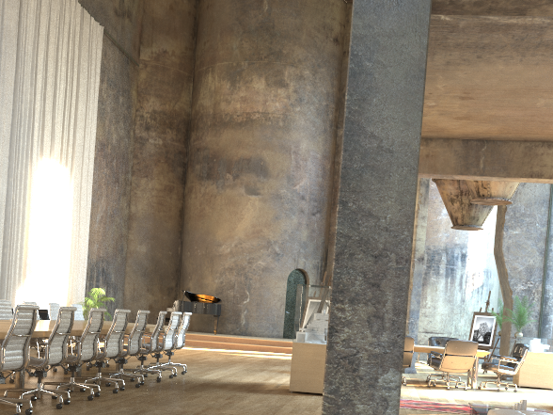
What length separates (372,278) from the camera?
4.81 metres

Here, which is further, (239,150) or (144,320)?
(239,150)

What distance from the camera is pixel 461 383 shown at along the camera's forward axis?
14.4 metres

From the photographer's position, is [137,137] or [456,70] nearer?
[456,70]

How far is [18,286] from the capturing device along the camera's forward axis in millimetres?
18681

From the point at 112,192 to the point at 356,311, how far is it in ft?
70.5

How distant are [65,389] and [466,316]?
59.1 feet

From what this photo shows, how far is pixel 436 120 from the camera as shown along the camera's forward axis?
11.6 meters

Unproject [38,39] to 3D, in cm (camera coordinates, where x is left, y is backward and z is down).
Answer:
(548, -1968, -381)

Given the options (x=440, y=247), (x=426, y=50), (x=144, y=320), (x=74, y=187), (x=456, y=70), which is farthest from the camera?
(x=440, y=247)

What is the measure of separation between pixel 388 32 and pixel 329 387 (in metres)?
2.06

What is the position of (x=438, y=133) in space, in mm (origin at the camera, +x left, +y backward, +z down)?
(-2317, -12263, -1033)

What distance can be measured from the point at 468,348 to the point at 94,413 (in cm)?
822

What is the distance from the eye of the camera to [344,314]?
4.80 m

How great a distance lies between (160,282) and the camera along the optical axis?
27630 millimetres

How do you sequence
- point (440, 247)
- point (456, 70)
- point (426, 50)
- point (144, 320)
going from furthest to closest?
point (440, 247) → point (144, 320) → point (456, 70) → point (426, 50)

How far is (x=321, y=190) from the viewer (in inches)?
1084

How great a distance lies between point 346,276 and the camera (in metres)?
4.83

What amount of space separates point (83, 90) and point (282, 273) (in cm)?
837

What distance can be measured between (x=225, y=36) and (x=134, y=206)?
6.15m

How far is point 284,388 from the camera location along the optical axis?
12.2 meters

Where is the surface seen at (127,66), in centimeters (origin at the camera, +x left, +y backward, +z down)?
(466, -2666, -433)
